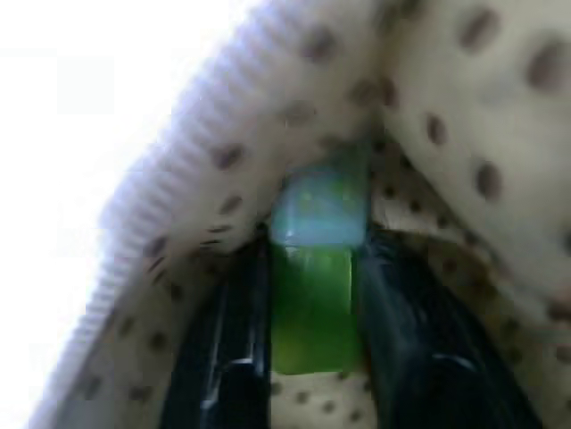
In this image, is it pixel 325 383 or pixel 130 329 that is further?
pixel 325 383

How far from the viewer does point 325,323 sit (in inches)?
3.50

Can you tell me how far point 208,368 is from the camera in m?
0.061

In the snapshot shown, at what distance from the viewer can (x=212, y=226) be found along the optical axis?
0.253ft

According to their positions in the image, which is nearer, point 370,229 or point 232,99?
point 232,99

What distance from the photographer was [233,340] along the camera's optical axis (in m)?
0.064

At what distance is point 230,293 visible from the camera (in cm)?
7.0

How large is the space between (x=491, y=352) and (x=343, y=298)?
0.034 metres

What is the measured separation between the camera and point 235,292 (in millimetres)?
71

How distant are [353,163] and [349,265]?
2.5 centimetres

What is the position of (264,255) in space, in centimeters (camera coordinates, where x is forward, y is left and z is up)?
(8.2, 0.4, -0.9)

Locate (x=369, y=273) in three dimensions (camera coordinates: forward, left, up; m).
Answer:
(0.079, -0.020, -0.013)

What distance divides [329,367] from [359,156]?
0.054m

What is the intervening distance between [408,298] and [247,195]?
0.039 meters

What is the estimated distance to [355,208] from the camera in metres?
0.084

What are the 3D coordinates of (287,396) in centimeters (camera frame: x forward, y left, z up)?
(10.5, -0.2, -5.5)

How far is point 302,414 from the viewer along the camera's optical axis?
10.6cm

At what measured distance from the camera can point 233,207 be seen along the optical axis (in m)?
0.078
